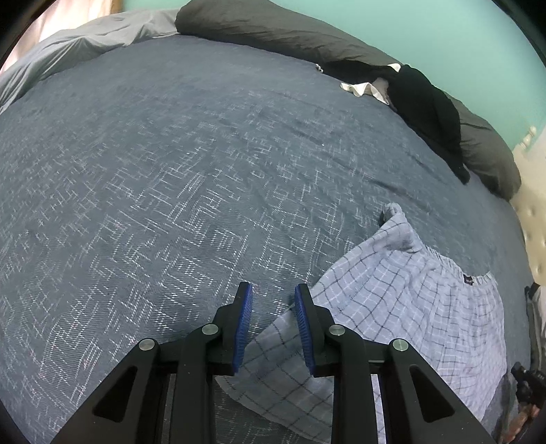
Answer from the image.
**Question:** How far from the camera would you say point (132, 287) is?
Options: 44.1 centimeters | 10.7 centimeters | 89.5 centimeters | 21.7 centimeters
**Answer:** 10.7 centimeters

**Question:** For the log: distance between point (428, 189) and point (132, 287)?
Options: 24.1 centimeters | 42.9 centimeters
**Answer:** 42.9 centimeters

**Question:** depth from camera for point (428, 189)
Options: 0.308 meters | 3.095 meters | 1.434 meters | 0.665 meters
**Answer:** 0.308 meters

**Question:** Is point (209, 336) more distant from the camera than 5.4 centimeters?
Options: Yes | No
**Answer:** Yes

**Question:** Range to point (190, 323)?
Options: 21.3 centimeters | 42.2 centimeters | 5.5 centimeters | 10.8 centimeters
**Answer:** 10.8 centimeters

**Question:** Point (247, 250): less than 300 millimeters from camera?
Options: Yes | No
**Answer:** Yes

